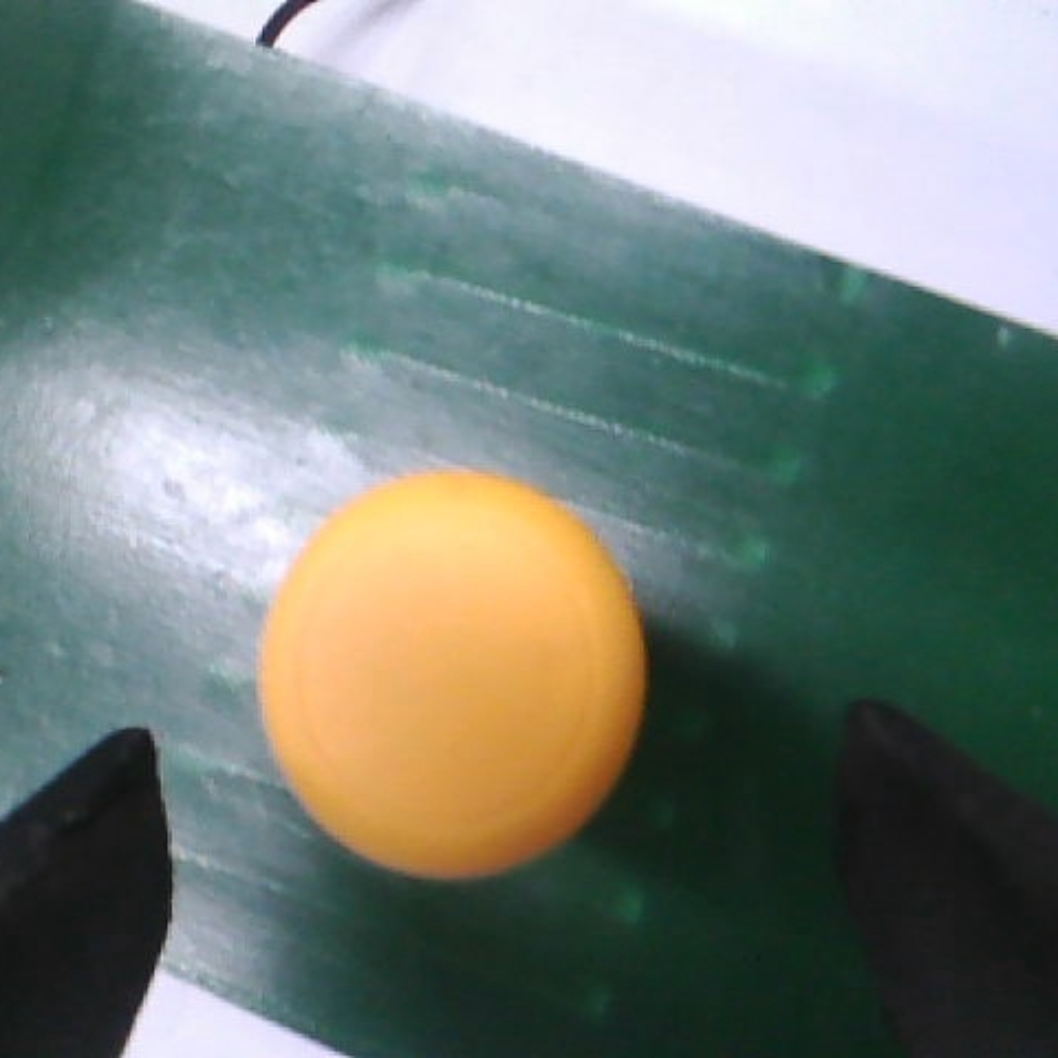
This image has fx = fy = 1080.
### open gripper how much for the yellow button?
4 cm

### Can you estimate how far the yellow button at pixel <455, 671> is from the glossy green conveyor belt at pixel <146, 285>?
11 cm

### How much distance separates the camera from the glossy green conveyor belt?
19 cm

